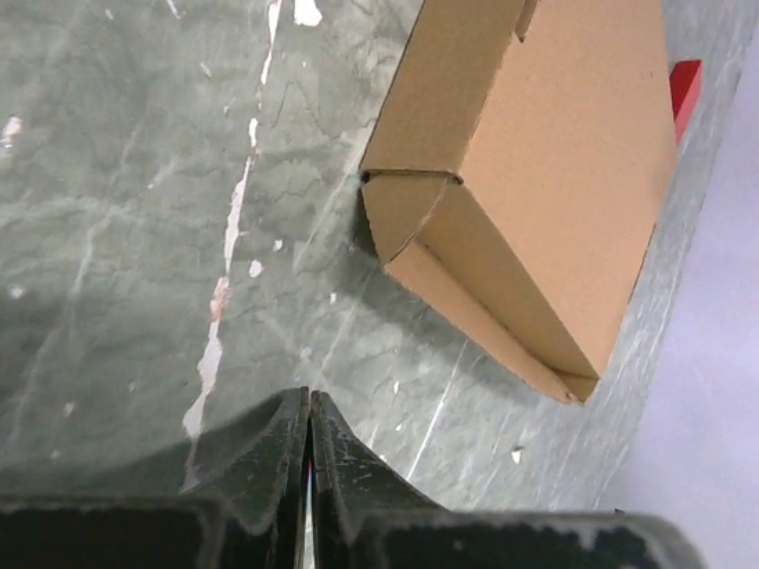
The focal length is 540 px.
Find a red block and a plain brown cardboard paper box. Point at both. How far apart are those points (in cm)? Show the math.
Red block: at (686, 72), depth ≈ 35.0 cm
Plain brown cardboard paper box: at (520, 159), depth ≈ 15.0 cm
Gap in the image plane ≈ 22.3 cm
Depth gap = 35.0 - 15.0 = 20.0 cm
Total distance = sqrt(gap in the image plane^2 + depth gap^2) = sqrt(22.3^2 + 20.0^2) = 30.0 cm
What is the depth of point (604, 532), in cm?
3.8
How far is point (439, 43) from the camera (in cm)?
14.5
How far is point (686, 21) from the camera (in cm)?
35.1
